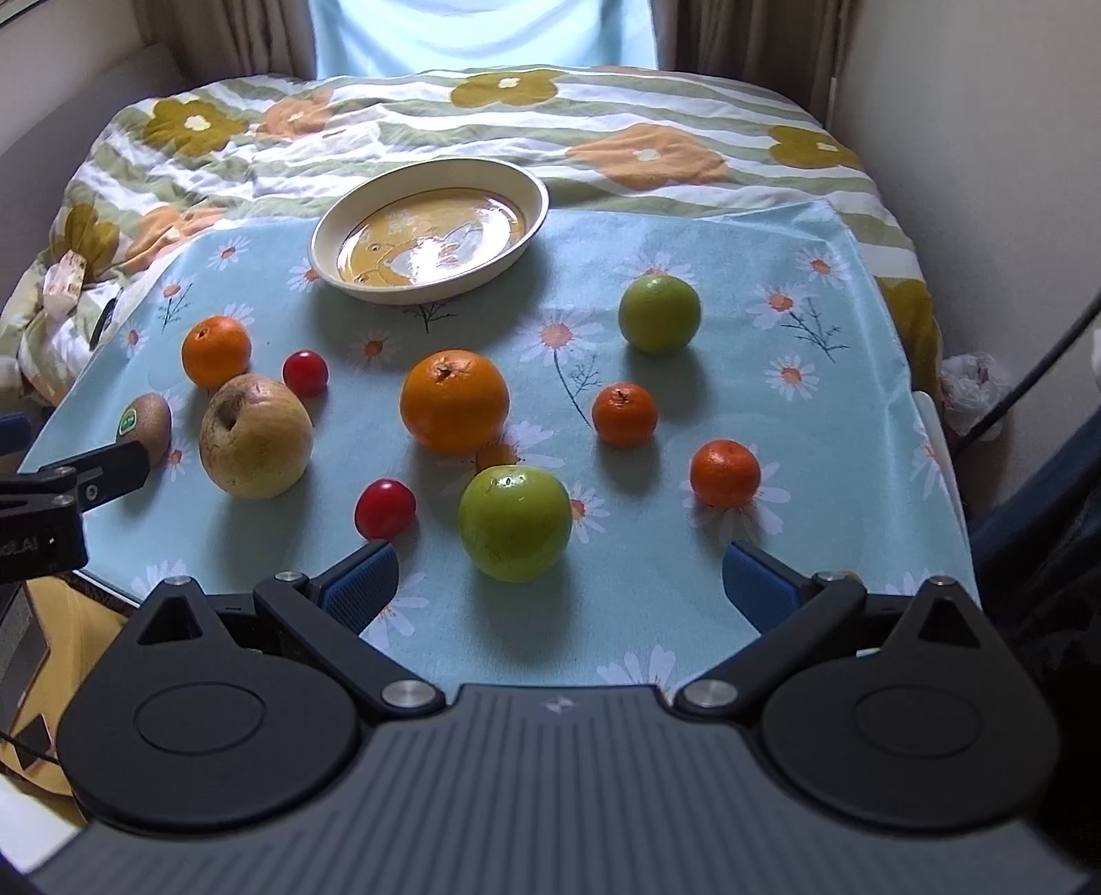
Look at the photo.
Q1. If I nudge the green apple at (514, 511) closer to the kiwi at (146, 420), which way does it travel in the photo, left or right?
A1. left

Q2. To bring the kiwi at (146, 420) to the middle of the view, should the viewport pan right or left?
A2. left

